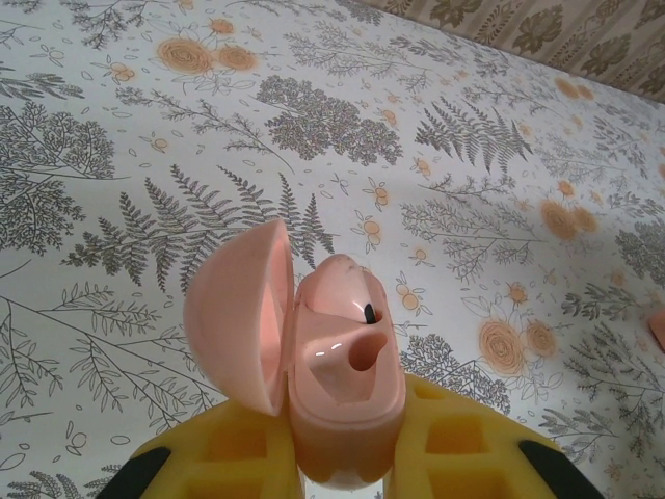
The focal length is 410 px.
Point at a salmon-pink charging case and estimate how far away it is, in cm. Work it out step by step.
Position in the image: (324, 343)
Endpoints: (215, 252), (398, 432)
Apparent size = √((398 − 215)² + (432 − 252)²) = 257 px
True size ≈ 4.4 cm
Depth = focal length × true size ÷ apparent size = 410 × 4.4 ÷ 257 = 7.0 cm
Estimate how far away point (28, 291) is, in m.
0.200
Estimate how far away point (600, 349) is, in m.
0.331
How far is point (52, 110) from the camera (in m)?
0.251
